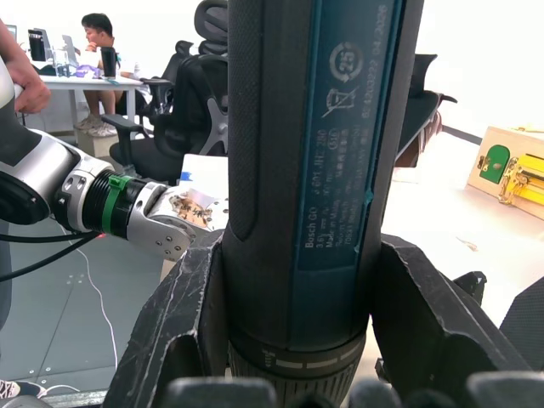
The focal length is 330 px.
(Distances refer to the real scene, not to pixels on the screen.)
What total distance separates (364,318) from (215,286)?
0.123 ft

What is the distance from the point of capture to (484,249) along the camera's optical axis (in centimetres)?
46.4

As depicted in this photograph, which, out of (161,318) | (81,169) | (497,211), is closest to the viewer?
(161,318)

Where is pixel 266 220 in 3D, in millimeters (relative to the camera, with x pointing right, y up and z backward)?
(-1, -4, -65)

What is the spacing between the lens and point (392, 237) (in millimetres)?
81

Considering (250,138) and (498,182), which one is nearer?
(250,138)

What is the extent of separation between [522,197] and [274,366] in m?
0.707

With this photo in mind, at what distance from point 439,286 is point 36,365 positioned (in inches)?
51.95

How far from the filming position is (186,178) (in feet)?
1.919

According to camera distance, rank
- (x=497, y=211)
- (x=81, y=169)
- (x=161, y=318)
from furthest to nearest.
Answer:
(x=497, y=211)
(x=81, y=169)
(x=161, y=318)

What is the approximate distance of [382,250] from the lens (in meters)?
0.078

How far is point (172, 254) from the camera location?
0.910ft

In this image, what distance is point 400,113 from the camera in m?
0.062

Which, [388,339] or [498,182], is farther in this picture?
[498,182]

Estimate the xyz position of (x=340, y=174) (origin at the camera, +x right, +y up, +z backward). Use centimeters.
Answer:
(1.2, 0.5, -6.0)

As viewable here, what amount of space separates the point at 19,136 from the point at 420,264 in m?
0.310

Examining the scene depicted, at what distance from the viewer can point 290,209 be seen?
62 mm

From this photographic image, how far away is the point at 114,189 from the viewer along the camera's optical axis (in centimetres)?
27.4

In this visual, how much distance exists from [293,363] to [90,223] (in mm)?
257

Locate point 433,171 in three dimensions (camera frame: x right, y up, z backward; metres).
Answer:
(0.381, 0.072, -0.789)

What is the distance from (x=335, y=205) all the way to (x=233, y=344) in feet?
0.153

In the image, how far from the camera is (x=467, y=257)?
438 mm
